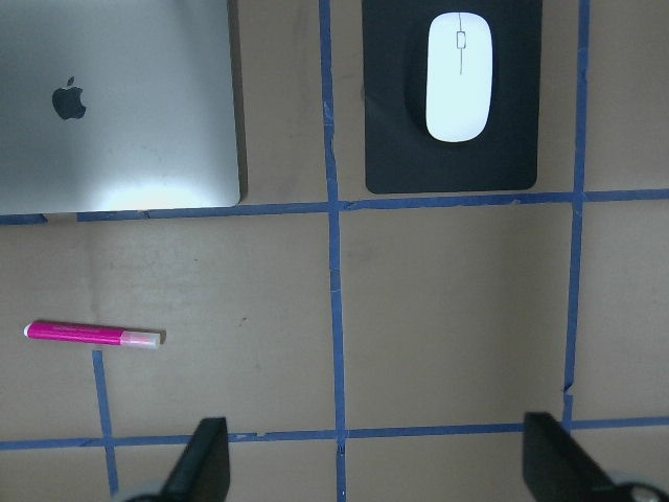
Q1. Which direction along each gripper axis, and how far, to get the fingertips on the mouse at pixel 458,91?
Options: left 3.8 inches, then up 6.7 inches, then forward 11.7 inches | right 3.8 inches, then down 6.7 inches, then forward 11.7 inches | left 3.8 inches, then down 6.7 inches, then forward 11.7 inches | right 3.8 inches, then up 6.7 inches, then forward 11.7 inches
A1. right 3.8 inches, then up 6.7 inches, then forward 11.7 inches

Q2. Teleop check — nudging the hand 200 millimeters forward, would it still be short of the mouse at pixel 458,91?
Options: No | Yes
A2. Yes

